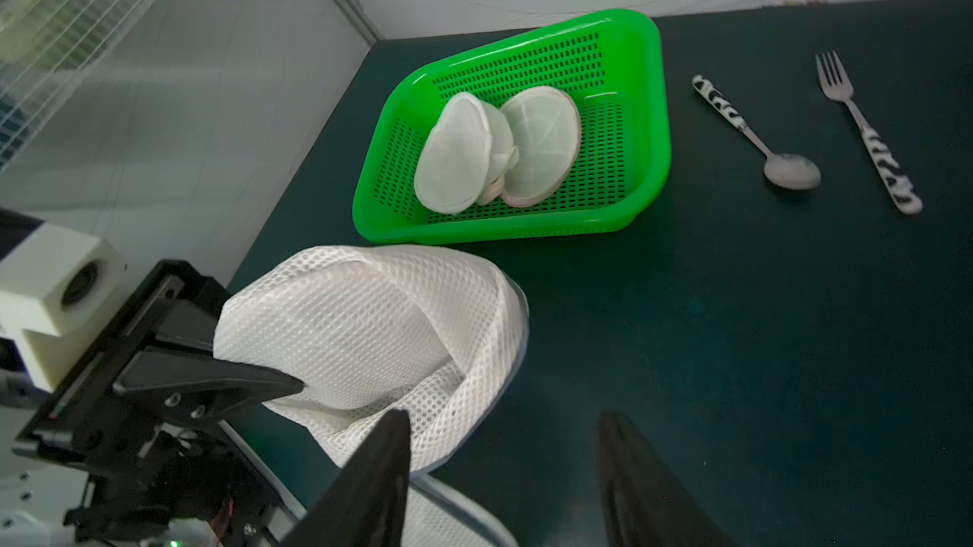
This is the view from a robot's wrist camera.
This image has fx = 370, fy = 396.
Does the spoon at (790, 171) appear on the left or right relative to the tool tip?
I'd say right.
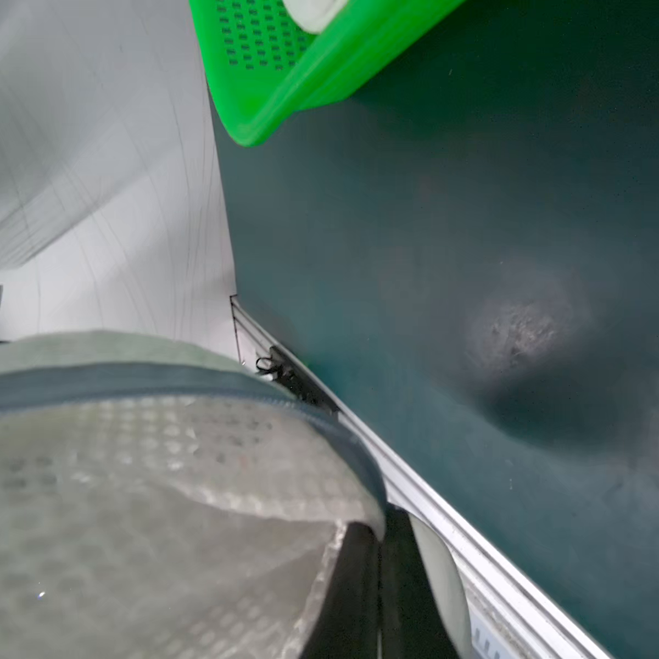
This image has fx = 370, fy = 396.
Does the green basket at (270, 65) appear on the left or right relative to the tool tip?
I'd say left.
